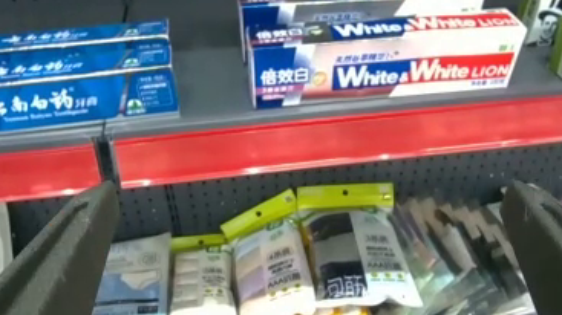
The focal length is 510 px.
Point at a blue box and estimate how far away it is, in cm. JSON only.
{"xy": [88, 84], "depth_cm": 39.9}
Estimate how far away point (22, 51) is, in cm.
42.7
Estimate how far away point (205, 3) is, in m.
0.601
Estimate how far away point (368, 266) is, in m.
0.688
